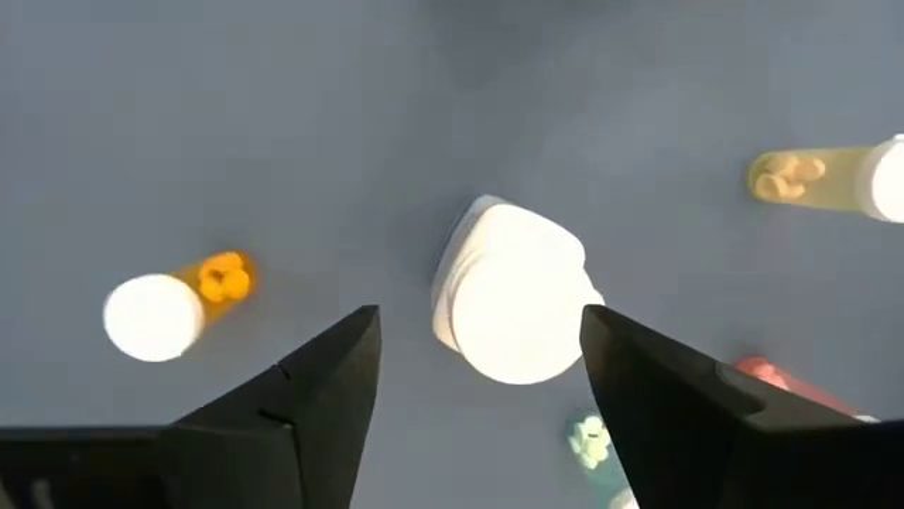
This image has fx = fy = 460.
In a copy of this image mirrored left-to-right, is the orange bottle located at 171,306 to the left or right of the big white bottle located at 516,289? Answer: Right.
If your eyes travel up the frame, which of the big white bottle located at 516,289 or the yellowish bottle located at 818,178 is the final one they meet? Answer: The yellowish bottle.
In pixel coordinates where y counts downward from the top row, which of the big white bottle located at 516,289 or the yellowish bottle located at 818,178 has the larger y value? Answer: The big white bottle.
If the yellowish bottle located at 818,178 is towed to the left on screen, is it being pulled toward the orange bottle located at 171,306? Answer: Yes.
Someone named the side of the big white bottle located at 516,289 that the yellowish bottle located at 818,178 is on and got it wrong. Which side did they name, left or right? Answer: Left.
